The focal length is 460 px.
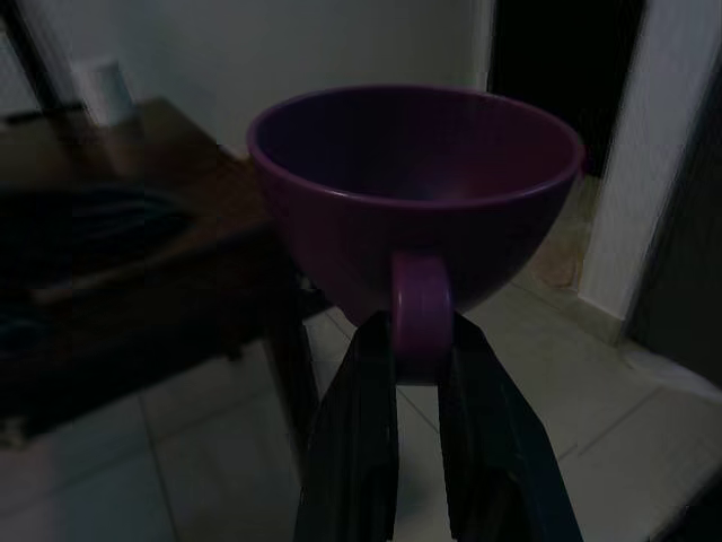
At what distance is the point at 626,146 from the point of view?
0.952 m

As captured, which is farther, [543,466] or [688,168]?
[688,168]

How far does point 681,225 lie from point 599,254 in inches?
8.17

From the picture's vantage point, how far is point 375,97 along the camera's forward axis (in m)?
0.164

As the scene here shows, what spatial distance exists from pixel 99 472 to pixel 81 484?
3.3 cm

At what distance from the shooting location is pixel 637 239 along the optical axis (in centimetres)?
100.4

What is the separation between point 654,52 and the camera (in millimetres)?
856

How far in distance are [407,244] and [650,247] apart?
3.548 ft

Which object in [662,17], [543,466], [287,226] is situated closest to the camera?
[543,466]

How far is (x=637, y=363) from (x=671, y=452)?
21.9 cm

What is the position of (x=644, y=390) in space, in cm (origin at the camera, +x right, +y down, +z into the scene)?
(60.6, 26.1, 96.5)

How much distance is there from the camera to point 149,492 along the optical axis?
0.854 metres

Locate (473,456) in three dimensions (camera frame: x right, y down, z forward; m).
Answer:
(0.017, 0.028, 0.068)

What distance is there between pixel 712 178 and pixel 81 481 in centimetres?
131.7

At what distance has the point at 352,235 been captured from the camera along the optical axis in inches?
3.78

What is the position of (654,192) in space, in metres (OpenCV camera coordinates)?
(0.610, -0.152, 0.938)

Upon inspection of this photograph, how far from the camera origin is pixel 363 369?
80mm

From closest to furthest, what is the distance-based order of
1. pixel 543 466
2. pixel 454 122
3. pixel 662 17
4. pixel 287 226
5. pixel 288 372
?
1. pixel 543 466
2. pixel 287 226
3. pixel 454 122
4. pixel 288 372
5. pixel 662 17

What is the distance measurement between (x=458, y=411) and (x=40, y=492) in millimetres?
1080

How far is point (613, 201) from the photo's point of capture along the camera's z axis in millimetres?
1021

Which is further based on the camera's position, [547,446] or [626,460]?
[626,460]

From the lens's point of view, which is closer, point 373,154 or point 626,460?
point 373,154

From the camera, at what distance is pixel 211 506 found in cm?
83.2
